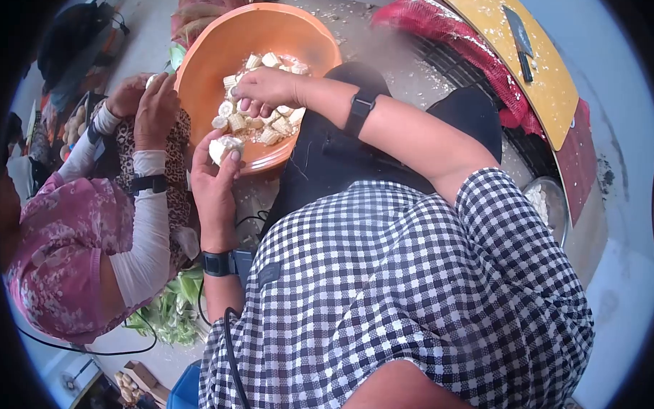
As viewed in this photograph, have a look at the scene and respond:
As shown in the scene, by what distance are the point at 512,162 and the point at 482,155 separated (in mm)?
753

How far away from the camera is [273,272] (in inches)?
8.42

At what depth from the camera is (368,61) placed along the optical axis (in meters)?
0.636

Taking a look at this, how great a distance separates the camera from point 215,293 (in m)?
0.284

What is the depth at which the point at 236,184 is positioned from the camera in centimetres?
69.2

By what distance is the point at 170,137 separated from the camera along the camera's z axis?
420 millimetres

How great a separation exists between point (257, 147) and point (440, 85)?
66.9 centimetres

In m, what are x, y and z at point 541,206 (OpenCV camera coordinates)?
(0.875, 0.003, 0.572)

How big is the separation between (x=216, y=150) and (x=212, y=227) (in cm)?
10.5

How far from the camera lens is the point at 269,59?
59.1cm

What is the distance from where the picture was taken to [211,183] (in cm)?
25.9

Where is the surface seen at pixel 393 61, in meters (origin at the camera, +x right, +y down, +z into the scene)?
(0.228, -0.500, 0.622)

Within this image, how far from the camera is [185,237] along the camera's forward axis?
0.427 metres

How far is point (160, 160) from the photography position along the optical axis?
28.2cm

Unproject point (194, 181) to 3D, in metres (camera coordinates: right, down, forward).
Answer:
(-0.180, -0.032, 0.261)
